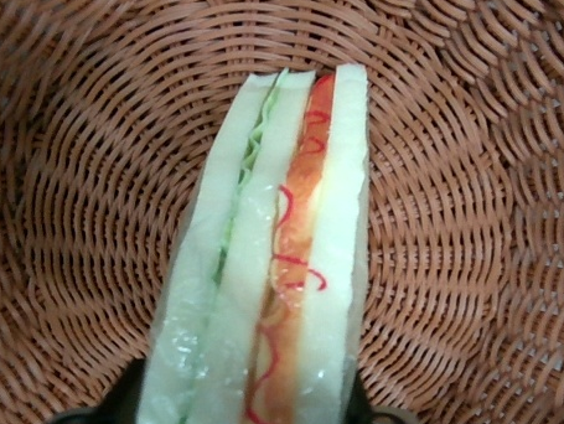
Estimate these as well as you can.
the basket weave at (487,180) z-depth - 19.5 centimeters.
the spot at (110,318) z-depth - 22.1 centimeters.
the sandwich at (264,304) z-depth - 12.5 centimeters.
